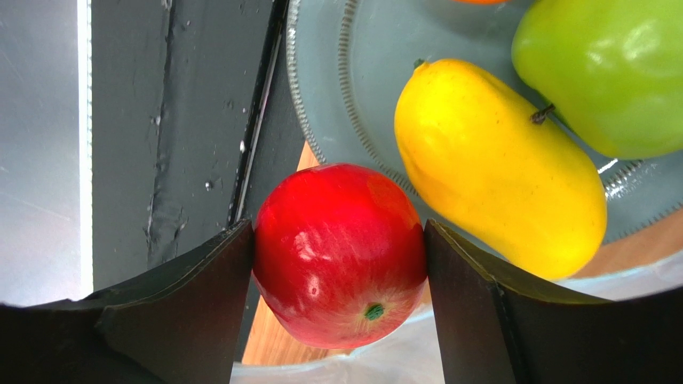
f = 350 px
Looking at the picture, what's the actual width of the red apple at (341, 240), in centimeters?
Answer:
Close to 6.8 cm.
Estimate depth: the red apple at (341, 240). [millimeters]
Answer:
It's about 121 mm away.
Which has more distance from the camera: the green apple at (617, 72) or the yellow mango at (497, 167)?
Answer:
That's the yellow mango.
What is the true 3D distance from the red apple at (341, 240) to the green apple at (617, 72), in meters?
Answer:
About 0.106 m apart.
